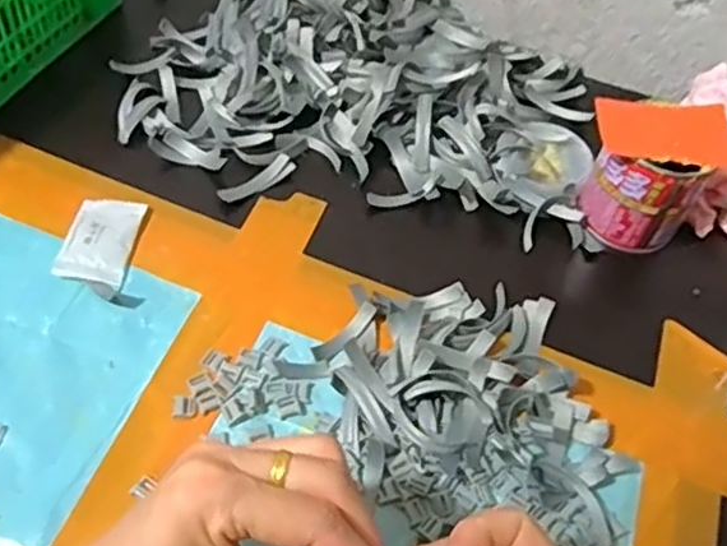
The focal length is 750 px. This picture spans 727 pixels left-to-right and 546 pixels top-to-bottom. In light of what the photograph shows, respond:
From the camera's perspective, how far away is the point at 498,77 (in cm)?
54.2

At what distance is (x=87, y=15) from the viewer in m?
0.585

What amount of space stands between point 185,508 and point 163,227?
25.5 cm

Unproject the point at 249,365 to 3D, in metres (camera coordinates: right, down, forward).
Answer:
(-0.064, 0.052, 0.414)

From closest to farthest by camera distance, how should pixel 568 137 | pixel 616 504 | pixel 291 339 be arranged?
pixel 616 504
pixel 291 339
pixel 568 137

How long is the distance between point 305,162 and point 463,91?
12.2 centimetres

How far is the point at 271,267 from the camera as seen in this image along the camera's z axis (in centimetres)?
46.0

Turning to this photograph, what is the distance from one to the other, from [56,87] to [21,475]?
11.41 inches

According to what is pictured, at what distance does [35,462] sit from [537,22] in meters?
0.469

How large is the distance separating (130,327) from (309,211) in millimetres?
139

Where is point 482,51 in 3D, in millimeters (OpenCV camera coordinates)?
(83, -153, 543)

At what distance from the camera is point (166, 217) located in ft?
1.559

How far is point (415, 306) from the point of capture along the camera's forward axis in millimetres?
415

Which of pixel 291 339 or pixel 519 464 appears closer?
pixel 519 464

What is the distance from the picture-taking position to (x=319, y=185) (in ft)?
1.662

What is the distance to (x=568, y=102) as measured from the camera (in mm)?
585

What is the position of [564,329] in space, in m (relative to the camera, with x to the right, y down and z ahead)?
(0.139, 0.040, 0.525)

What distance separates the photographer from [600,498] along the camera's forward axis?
381mm

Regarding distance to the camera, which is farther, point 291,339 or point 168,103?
point 168,103

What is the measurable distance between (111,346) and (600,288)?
0.330m

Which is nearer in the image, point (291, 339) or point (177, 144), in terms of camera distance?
point (291, 339)

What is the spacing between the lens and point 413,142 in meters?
0.523

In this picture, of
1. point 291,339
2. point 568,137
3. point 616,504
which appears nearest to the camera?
point 616,504
